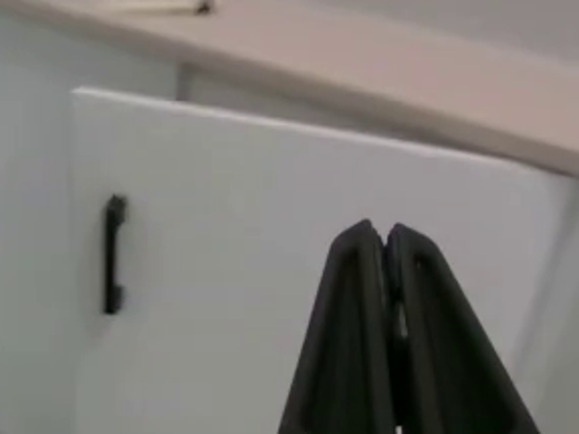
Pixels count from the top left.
As for pixel (33, 378) and pixel (378, 5), the farther away is pixel (378, 5).
Between pixel (343, 67) and pixel (521, 124), the lens is nearest to pixel (521, 124).
Measured point to point, pixel (501, 25) and pixel (430, 19) are 123 mm apart.
Of pixel (160, 59) and pixel (430, 19), the lower depth value goes to pixel (160, 59).
The distance between the lens and pixel (501, 25) is 1084 mm.
A straight line from pixel (343, 67) to pixel (378, 5) would be 555 mm long.
The estimated distance from pixel (160, 59) to pixel (33, 378) is 534 mm.
